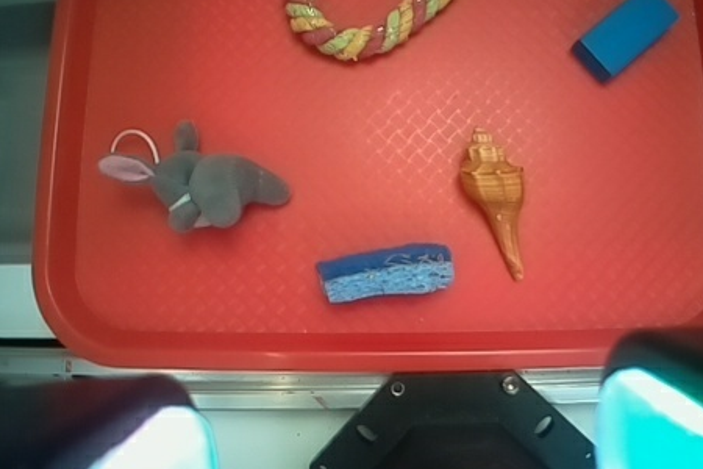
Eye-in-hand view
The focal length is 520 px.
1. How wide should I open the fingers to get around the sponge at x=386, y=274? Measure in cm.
2.5 centimeters or so.
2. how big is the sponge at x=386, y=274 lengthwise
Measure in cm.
Looks like 7.2 centimeters.
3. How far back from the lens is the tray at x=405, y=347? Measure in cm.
27.9 centimeters.
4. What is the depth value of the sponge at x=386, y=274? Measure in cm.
It's roughly 27.8 centimeters from the lens.
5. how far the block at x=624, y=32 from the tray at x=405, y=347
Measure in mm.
~225 millimeters
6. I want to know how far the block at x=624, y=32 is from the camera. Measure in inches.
12.0 inches from the camera.
